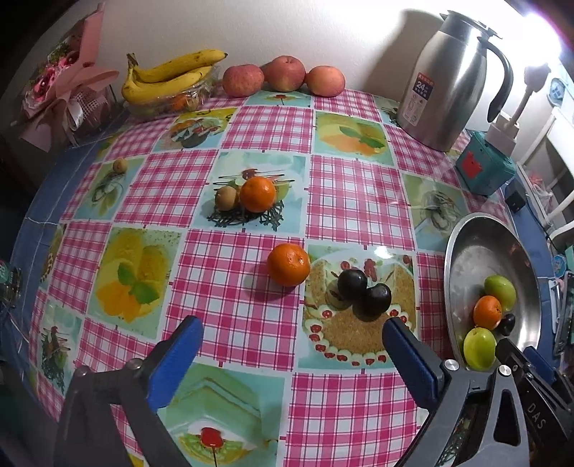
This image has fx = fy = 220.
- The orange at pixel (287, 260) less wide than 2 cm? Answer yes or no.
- No
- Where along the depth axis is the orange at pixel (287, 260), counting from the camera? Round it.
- 17 cm
